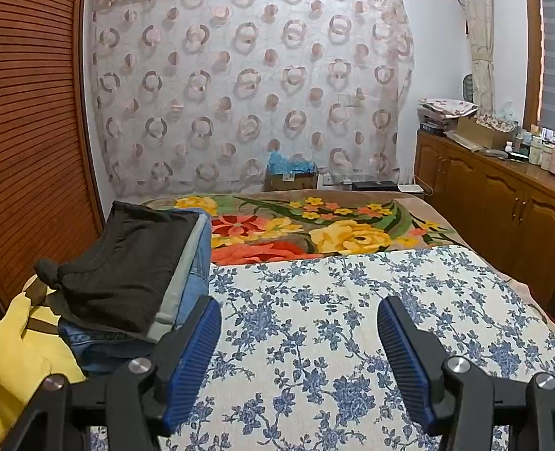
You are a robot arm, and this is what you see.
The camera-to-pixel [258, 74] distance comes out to 1.94 meters.
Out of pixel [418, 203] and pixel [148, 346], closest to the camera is pixel [148, 346].
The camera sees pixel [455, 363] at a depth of 0.07 meters.
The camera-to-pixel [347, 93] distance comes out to 2.02 meters.
